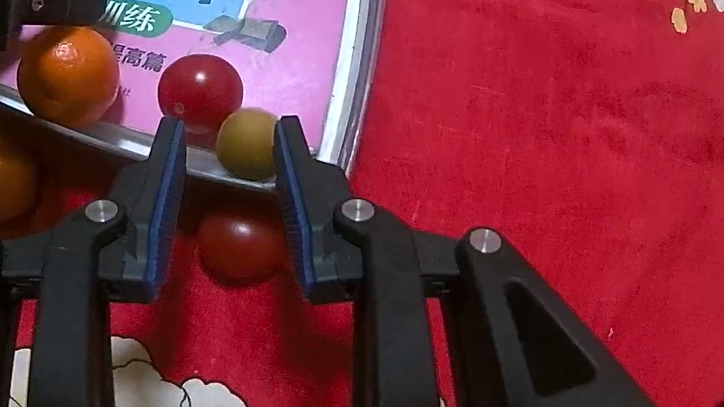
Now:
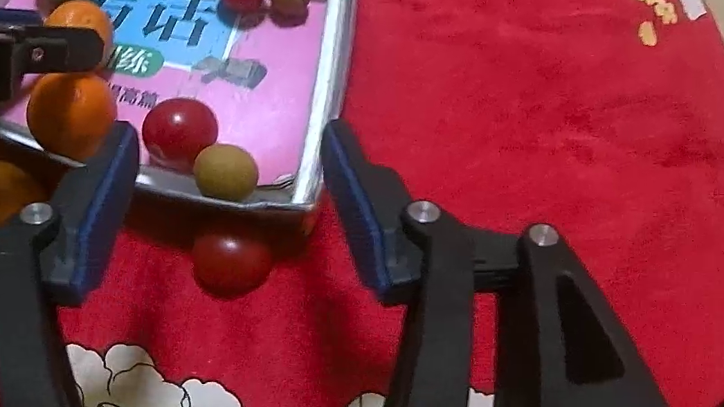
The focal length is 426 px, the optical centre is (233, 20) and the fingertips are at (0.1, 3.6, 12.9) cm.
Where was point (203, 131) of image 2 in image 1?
[228, 93]
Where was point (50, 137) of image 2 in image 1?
[41, 101]
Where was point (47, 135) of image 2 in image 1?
[38, 99]
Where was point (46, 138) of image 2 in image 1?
[36, 102]
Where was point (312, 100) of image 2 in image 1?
[336, 67]
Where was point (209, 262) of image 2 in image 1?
[217, 248]
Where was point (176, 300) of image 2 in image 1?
[179, 290]
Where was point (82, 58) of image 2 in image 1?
[84, 11]
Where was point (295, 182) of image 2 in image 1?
[317, 157]
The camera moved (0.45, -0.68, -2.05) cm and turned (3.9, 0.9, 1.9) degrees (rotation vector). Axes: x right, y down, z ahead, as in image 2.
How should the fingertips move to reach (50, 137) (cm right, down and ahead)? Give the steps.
Same point in image 1: (41, 101)
Lens distortion: too large to triangulate
Depth by eye ≈ 16.6 cm
Right of the camera ≈ -7.8 cm
Down from the camera ≈ 5.0 cm
Offset = (right, down, depth) − fingertips = (-7.8, 5.0, 16.6) − (0.1, 3.6, 12.9) = (-7.9, 1.4, 3.7) cm
Would the fingertips close on that exact spot? no
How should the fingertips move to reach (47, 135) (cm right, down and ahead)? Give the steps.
Same point in image 1: (38, 99)
Lens distortion: too large to triangulate
Depth by eye ≈ 16.6 cm
Right of the camera ≈ -8.0 cm
Down from the camera ≈ 4.9 cm
Offset = (right, down, depth) − fingertips = (-8.0, 4.9, 16.6) − (0.1, 3.6, 12.9) = (-8.1, 1.3, 3.7) cm
Would the fingertips close on that exact spot? no
